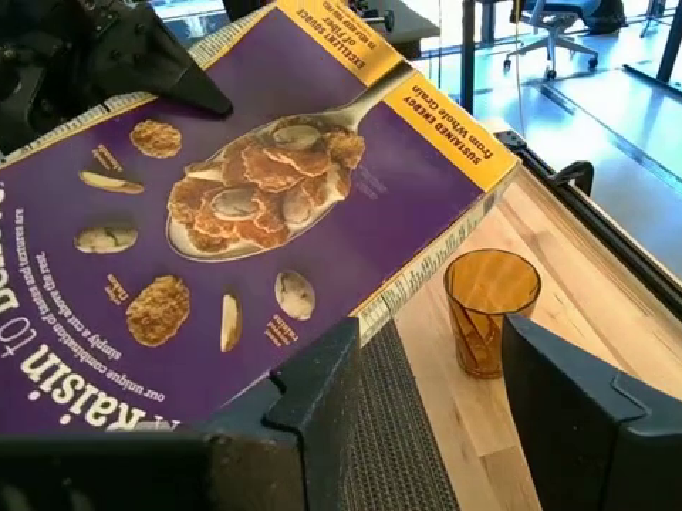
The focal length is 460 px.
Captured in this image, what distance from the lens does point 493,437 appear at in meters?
0.421

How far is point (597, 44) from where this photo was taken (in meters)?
3.847

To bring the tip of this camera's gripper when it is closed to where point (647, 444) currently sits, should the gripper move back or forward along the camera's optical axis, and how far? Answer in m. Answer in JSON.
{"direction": "back", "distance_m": 0.057}

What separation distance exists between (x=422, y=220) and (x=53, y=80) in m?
0.247

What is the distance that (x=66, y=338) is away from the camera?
0.808ft

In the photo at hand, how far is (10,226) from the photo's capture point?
10.45 inches

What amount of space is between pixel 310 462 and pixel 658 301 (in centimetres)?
58.1

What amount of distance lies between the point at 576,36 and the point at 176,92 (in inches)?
186.79

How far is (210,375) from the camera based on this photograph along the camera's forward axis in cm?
23.8

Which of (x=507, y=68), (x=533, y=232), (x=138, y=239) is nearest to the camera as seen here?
(x=138, y=239)

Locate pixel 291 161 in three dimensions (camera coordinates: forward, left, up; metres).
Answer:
(0.286, 0.029, 0.058)

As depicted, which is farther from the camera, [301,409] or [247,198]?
[247,198]

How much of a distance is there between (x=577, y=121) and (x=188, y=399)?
322.1cm

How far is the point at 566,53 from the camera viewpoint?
3792 mm

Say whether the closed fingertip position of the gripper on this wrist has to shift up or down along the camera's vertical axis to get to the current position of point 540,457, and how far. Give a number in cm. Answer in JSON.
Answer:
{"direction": "down", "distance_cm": 1.8}

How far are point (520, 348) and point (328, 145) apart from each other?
222 millimetres

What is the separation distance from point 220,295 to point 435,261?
0.389 ft

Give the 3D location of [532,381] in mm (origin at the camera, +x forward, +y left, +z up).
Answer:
(81, -35, -23)

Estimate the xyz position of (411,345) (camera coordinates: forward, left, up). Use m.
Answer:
(0.521, -0.081, -0.103)

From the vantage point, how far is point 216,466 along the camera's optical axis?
0.132ft

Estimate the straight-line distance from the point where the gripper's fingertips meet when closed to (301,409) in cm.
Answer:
5.1

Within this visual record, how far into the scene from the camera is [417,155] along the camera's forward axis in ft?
0.913

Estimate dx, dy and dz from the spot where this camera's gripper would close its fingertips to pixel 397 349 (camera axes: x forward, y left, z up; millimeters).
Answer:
(412, -43, -89)

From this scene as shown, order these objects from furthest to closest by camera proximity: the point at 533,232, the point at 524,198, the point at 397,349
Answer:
the point at 524,198 → the point at 533,232 → the point at 397,349

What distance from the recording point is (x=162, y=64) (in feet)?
1.001

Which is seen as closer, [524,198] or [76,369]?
[76,369]

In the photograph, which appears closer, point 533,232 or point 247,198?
point 247,198
